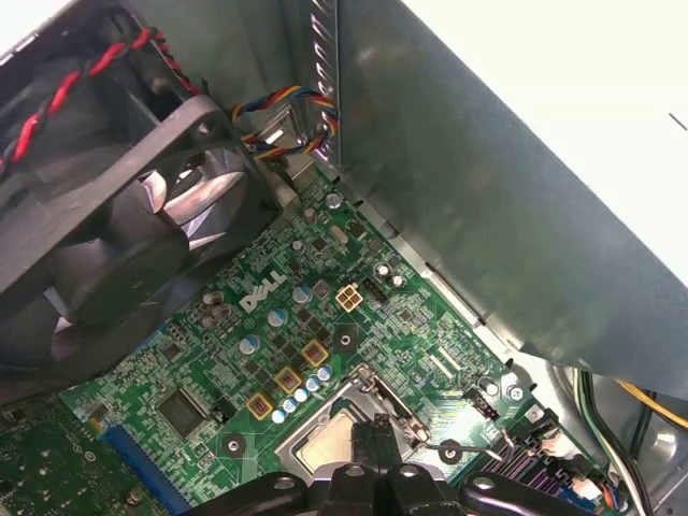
Query: In this picture, how far from the camera is the cpu at (328, 445)? (Unit: inches)
Result: ~8.0 inches
Query: In this picture, how far from the camera is the black fan at (119, 238)? (Unit: inches)
Result: ~4.1 inches
Query: In this picture, how far from the camera is the point at (550, 140)? (Unit: inches)
Result: ~3.0 inches
Query: In this picture, how far from the camera is the point at (160, 464)? (Unit: inches)
Result: ~8.1 inches
Query: In this picture, how far from the camera is the point at (131, 30)? (Unit: inches)
Result: ~3.2 inches
Query: In this picture, how far from the camera is the point at (481, 129)? (Unit: inches)
Result: ~3.5 inches
Query: I'm wondering how far the black fan at (119, 238) is from the point at (59, 176). (Unit: inches)
Result: ~1.2 inches
